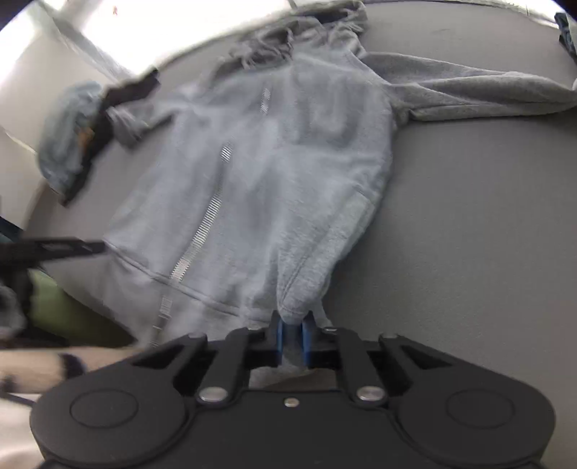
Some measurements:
A string stretched from point 442,265 to point 464,243 would measure 2.5 cm.
The estimated depth of point 478,190 from the camera is 18.0 cm.
The estimated depth of point 464,243 from the camera is 17.3 cm.
The straight-line distance between point 509,182 and point 478,173 is 3.0 cm.
The z-distance from the camera to point 478,173 is 18.3 cm.
Point 442,265 appears at a camera distance of 17.5 cm.
